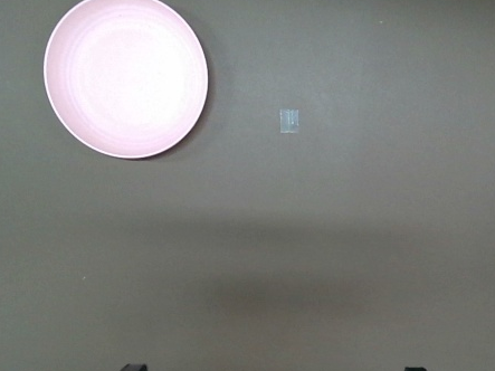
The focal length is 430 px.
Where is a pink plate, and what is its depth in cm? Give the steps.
Pixel: (124, 62)
Opposite edges: (65, 14), (185, 134)
Apparent span = √((185 − 65)² + (134 − 14)²) = 170 px
Physical span ≈ 19.8 cm
Distance from the camera = focal length × physical span / apparent span = 430 × 19.8 / 170 = 50.1 cm
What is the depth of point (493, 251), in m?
0.605
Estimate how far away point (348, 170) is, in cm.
58.1
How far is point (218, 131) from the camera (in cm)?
56.7
